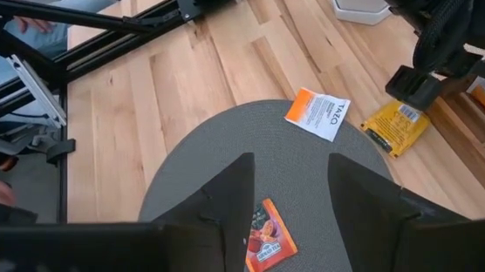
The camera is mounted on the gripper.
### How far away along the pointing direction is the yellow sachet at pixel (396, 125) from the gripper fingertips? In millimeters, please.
255

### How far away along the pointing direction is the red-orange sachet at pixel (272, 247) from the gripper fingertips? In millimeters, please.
181

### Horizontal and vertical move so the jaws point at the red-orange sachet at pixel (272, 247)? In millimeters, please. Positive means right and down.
[-4, +224]

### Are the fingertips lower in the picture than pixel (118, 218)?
no

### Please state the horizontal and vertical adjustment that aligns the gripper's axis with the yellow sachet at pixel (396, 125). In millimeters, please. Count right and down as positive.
[+162, +88]

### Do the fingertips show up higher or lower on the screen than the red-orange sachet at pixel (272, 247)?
higher

